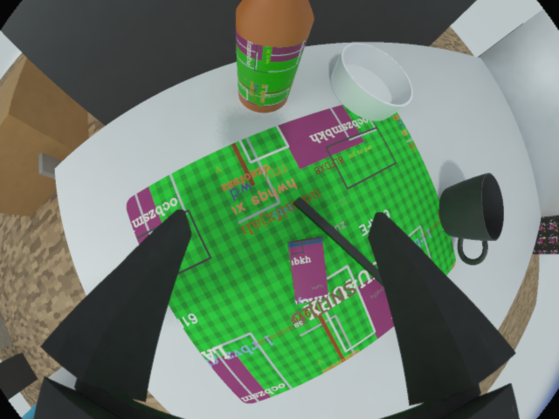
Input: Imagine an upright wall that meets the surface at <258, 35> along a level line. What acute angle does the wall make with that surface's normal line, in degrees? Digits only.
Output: 90
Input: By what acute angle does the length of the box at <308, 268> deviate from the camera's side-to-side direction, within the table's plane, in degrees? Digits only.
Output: 82
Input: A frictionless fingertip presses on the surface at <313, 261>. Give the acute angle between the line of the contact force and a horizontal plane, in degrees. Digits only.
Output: 90
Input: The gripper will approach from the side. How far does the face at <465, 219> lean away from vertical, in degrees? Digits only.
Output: 4
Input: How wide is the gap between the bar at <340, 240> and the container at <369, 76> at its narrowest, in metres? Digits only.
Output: 0.14
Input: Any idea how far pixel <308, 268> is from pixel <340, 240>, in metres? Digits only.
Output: 0.05
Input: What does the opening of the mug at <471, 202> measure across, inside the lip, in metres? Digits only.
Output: 0.09
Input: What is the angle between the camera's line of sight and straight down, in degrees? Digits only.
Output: 10
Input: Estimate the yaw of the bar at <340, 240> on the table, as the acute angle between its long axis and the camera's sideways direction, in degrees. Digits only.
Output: 41
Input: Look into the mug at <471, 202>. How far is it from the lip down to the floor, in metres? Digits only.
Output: 0.08
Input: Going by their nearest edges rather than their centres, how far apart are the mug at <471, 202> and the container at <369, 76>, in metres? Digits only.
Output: 0.14
